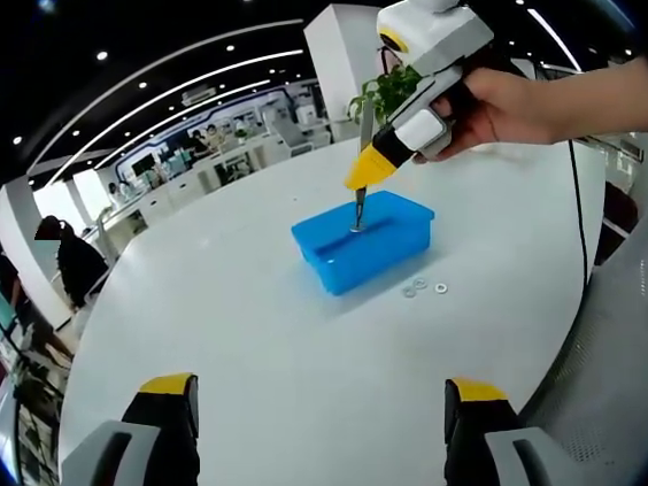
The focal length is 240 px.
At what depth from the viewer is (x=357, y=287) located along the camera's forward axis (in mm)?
295

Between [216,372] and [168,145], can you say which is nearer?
[216,372]

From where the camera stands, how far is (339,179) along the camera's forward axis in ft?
2.150

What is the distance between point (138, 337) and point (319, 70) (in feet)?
11.550

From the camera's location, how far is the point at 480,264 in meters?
0.269

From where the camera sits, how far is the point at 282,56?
12.083ft

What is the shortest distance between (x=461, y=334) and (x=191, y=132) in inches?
192.52

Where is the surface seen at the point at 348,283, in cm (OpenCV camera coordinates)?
(3.0, 4.8, 28.6)

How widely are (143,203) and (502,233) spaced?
2751 mm

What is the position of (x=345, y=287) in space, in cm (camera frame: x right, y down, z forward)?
(2.6, 5.4, 28.8)

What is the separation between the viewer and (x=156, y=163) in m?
3.587

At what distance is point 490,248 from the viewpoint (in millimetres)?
288

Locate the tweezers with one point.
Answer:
(359, 202)

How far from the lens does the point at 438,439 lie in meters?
0.126

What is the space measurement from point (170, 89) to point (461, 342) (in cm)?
499.2

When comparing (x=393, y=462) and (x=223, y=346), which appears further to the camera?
(x=223, y=346)

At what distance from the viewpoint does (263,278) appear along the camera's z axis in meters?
0.361

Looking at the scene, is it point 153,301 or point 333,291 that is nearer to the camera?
point 333,291
